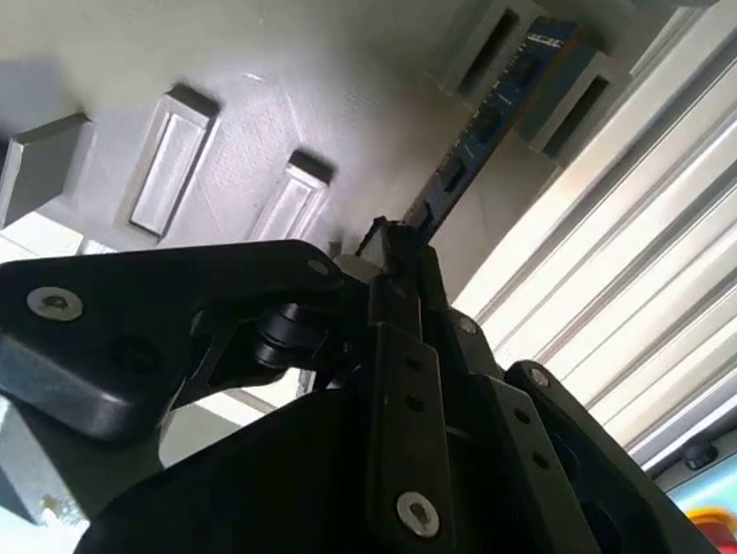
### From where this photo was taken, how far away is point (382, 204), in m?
0.208 meters from the camera.

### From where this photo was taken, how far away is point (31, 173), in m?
0.176 meters from the camera.

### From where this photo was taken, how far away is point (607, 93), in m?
0.169 meters from the camera.

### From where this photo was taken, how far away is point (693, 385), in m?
0.259 meters from the camera.

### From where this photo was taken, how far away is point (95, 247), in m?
0.221 meters from the camera.

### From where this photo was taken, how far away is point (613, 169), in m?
0.209 meters from the camera.

